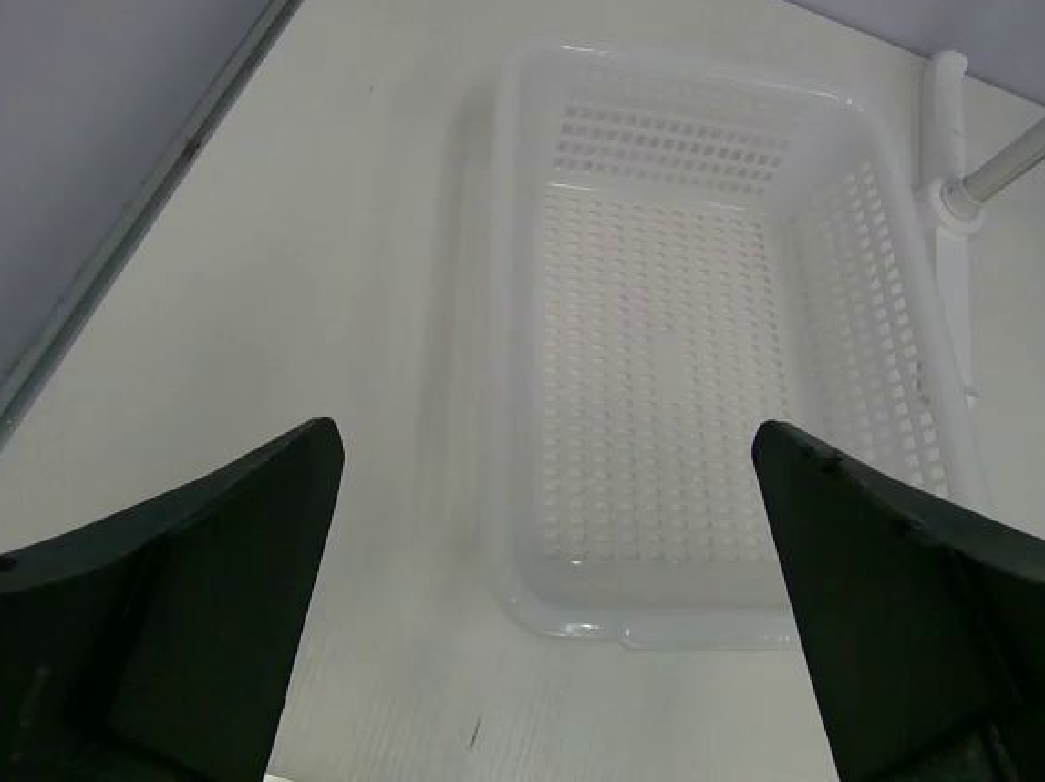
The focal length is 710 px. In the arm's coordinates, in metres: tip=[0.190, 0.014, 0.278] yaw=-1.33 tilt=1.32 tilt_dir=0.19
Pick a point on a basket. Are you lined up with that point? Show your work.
Basket: at (546, 436)
Spot straight below the gripper: (448, 595)
Gap right in the image ≈ 0.051 m
Gap up in the image ≈ 0.094 m
Image right, in the arm's axes = (cos(yaw), sin(yaw)) = (cos(-1.33), sin(-1.33)) = (0.238, -0.971)
Image up, in the arm's axes = (-sin(yaw), cos(yaw)) = (0.971, 0.238)
Move = gap right × image right + gap up × image up = 0.051 × (0.238, -0.971) + 0.094 × (0.971, 0.238) = (0.103, -0.027) m
Goal = tip + move = (0.190, 0.014) + (0.103, -0.027) = (0.293, -0.013) m
Distance to move = √(0.103² + (-0.027)²) = 0.106 m
Lined up (within 0.02 m)? 0.106 ≥ 0.02, so no
